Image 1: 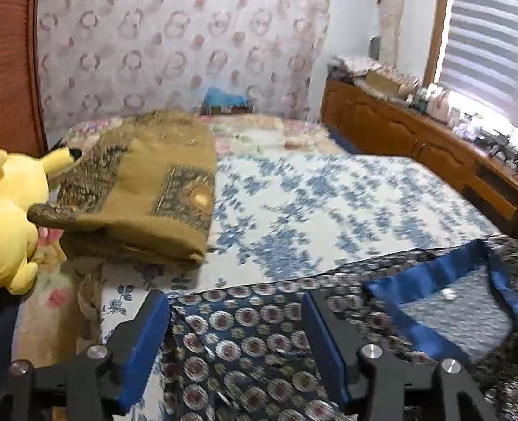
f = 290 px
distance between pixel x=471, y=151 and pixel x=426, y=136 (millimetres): 333
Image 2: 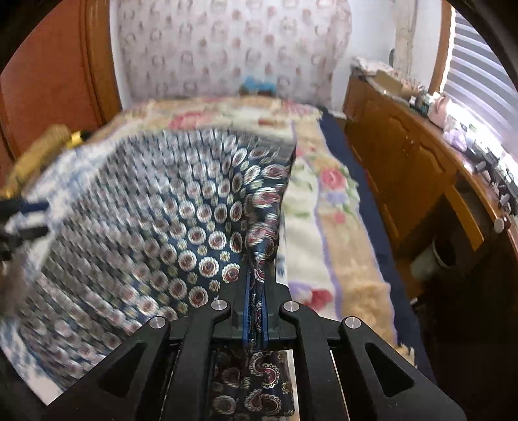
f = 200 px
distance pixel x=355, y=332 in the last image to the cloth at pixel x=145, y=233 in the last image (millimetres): 173
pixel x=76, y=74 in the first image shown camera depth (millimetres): 1544
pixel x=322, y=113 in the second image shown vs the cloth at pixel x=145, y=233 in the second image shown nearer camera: cloth at pixel x=145, y=233 in the second image shown
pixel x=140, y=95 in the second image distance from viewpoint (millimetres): 1647
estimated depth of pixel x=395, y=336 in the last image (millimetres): 312
